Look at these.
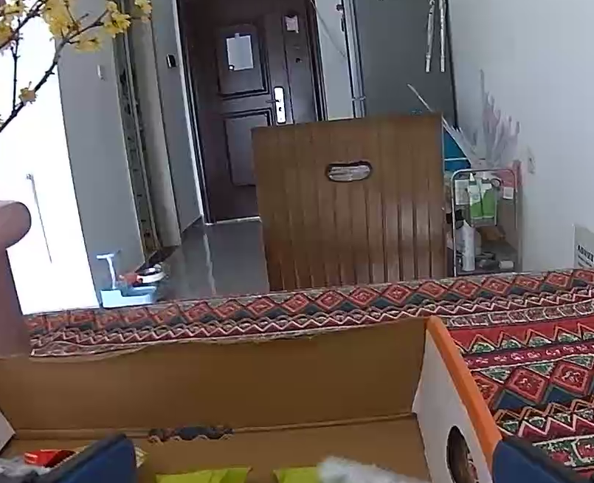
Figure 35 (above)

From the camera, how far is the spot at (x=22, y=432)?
roughly 0.35 m

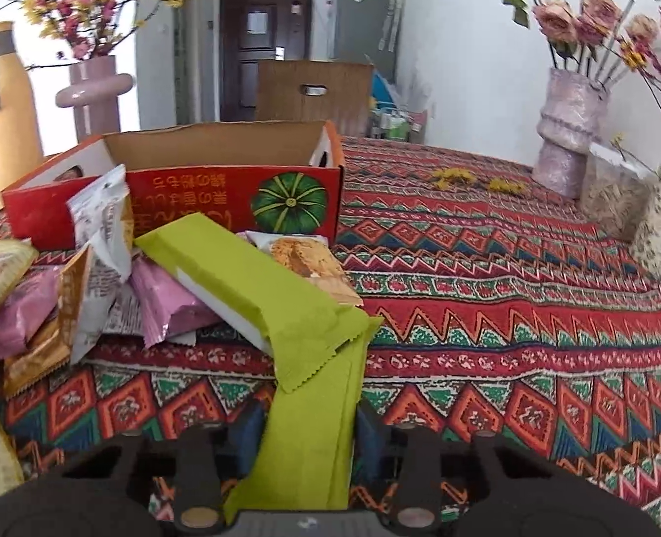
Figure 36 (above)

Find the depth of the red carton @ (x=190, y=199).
roughly 0.27 m

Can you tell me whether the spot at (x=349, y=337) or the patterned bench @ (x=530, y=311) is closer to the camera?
the spot at (x=349, y=337)

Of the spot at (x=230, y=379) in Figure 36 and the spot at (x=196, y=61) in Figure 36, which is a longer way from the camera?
the spot at (x=196, y=61) in Figure 36

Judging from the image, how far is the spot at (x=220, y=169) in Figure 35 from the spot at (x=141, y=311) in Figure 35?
roughly 4.26 m

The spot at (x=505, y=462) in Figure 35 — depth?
roughly 0.11 m

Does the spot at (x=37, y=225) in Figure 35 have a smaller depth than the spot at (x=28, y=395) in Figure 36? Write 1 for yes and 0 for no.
0

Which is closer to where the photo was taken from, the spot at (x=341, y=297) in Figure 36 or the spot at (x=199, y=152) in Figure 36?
the spot at (x=341, y=297) in Figure 36

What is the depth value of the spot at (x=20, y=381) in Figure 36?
roughly 0.14 m

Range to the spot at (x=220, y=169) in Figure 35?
roughly 4.78 m

